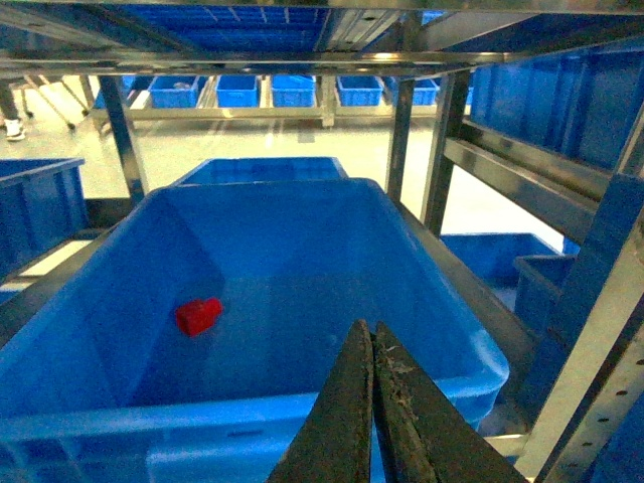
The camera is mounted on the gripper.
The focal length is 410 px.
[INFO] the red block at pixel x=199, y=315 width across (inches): 1.7
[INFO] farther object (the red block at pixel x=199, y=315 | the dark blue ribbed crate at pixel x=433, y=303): red block
